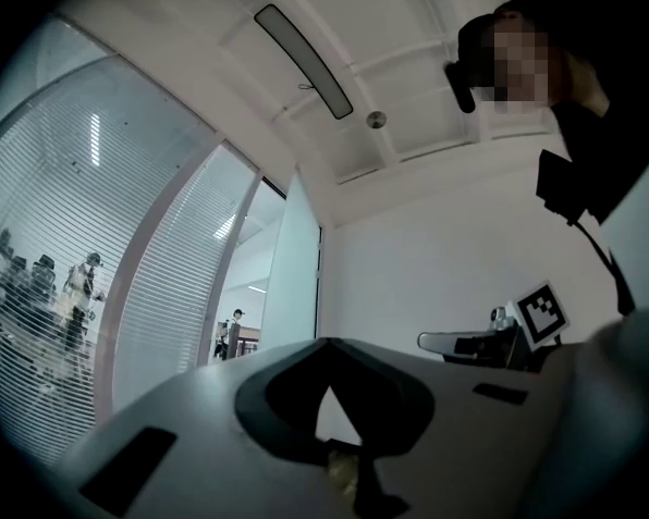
Find the distance between the narrow panel at pixel (296, 279) and the camera. Tell me briefly.
Roughly 1.05m from the viewpoint.
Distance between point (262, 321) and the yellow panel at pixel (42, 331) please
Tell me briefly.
I don't see a yellow panel.
